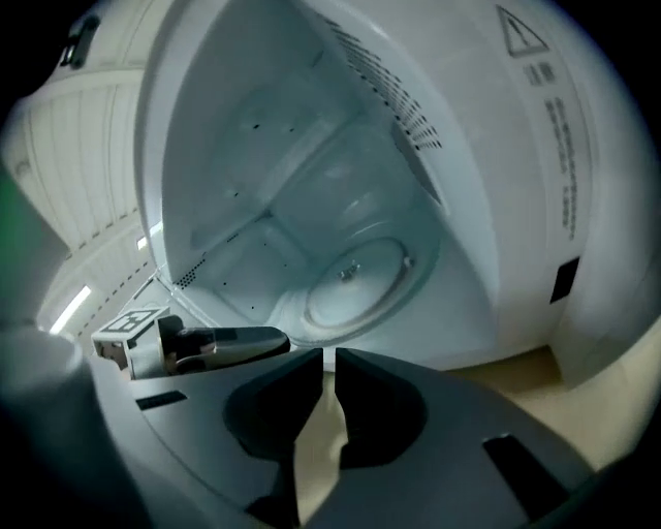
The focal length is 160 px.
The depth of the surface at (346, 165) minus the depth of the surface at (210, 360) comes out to 122 millimetres.
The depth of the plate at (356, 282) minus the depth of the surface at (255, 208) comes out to -49 millimetres.
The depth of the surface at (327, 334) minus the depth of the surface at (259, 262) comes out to -123 millimetres.
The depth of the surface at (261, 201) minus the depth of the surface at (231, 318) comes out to 44 millimetres.
